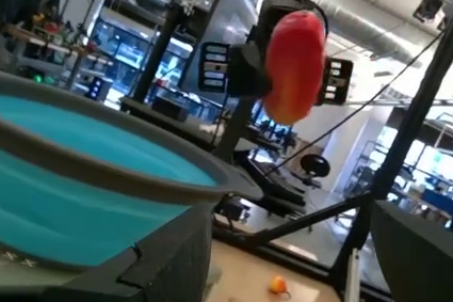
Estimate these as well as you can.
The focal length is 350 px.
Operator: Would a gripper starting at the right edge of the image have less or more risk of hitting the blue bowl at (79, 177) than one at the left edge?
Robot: less
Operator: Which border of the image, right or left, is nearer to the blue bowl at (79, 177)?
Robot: left
